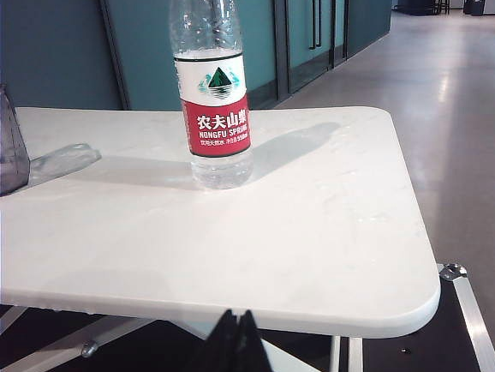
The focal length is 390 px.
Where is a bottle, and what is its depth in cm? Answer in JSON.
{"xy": [204, 23], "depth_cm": 33.1}
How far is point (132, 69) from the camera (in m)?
2.142
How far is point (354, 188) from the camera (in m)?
0.386
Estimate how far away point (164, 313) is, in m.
0.252
